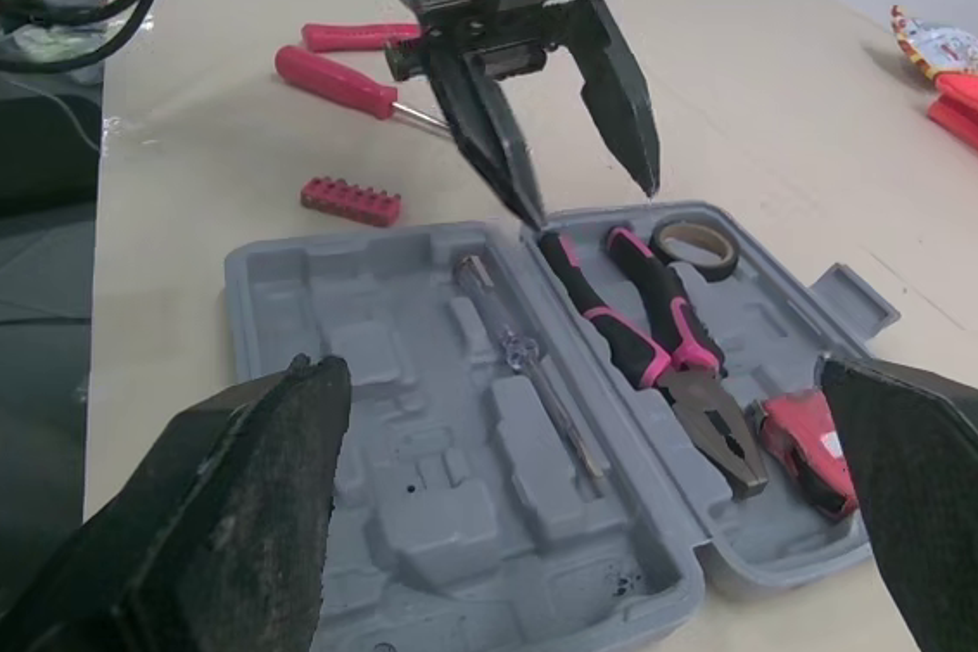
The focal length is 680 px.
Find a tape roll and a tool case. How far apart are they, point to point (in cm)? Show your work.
Tape roll: at (704, 246), depth: about 34.3 cm
Tool case: at (493, 571), depth: about 19.5 cm
Difference in the image plane: about 14.4 cm
Depth difference = 34.3 - 19.5 = 14.8 cm
Total distance = sqrt(difference in the image plane^2 + depth difference^2) = sqrt(14.4^2 + 14.8^2) = 20.6 cm
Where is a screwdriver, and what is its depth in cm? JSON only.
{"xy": [301, 68], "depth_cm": 41.6}
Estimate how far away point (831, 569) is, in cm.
21.3
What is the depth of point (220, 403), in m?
0.07
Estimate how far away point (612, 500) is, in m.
0.21
